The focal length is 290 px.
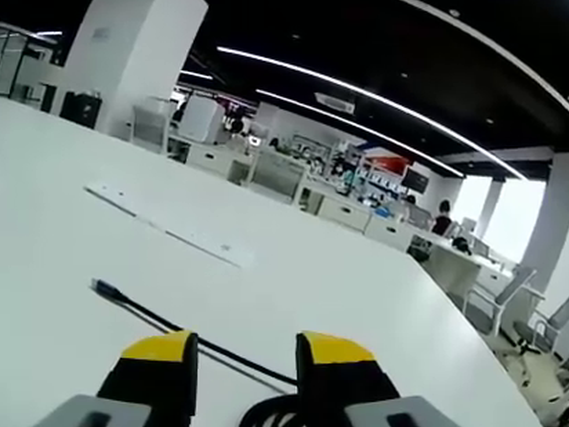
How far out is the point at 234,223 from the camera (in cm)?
56.4

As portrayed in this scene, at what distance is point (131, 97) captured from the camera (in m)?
2.661

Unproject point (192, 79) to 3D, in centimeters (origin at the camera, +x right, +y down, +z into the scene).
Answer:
(-159.9, -242.6, 466.6)

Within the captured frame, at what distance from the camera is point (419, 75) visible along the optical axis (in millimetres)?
3332

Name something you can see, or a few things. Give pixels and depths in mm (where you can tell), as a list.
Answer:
- black cable [247, 362]
- flat white strip [169, 225]: 411 mm

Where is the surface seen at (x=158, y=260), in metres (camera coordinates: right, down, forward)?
(-0.141, 0.054, 0.304)

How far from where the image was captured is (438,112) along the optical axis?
417.0 centimetres

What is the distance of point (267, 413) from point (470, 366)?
0.332 metres

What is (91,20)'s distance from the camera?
7.617 feet

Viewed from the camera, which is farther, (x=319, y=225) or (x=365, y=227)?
(x=365, y=227)

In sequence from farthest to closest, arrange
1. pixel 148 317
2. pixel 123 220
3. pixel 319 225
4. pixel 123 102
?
pixel 123 102 → pixel 319 225 → pixel 123 220 → pixel 148 317

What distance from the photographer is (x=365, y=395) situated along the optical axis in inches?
2.66

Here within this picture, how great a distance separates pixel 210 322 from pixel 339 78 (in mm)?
4974

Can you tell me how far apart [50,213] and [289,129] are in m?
4.722

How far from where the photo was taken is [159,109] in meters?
2.492

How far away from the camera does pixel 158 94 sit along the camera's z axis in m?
3.098

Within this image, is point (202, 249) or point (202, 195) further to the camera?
point (202, 195)

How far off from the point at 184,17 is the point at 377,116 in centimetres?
342.1
